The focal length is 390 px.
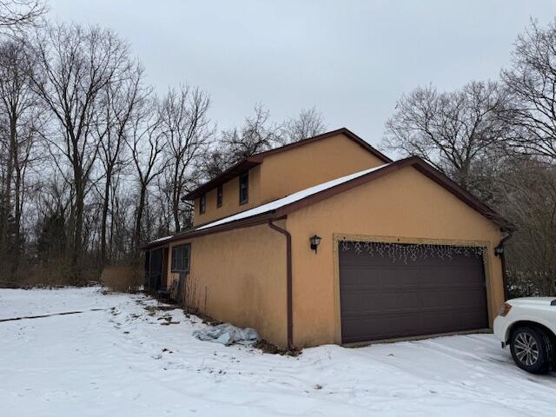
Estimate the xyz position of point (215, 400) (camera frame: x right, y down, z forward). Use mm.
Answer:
(-760, 2311, 4715)

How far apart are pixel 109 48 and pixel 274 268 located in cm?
2779

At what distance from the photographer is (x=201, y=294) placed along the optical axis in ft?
40.8

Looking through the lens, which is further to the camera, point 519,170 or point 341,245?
point 519,170

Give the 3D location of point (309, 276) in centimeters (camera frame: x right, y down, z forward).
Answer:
(62, 133, 765)

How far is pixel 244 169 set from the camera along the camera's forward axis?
46.8 feet

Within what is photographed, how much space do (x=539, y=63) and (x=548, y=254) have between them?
13.1m

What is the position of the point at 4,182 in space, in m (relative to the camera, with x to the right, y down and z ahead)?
(-15.41, -1.45, 22.05)

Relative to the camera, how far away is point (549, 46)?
1828cm

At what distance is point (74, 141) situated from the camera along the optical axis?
2731 centimetres

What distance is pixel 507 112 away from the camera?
62.4 ft

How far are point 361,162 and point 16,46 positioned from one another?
12660 millimetres

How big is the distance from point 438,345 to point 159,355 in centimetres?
546

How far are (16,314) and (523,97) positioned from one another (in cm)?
2289

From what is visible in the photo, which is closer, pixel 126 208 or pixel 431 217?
pixel 431 217

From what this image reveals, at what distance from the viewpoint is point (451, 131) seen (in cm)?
2808

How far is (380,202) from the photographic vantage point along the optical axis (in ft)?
28.6

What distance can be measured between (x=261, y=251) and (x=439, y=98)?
1019 inches

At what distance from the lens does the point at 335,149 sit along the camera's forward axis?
49.2ft

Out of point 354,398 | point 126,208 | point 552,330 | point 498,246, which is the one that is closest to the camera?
point 354,398

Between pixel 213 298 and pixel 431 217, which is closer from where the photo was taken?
pixel 431 217

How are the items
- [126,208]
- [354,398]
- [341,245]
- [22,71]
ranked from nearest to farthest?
[354,398], [341,245], [22,71], [126,208]

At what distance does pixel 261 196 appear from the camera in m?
13.1
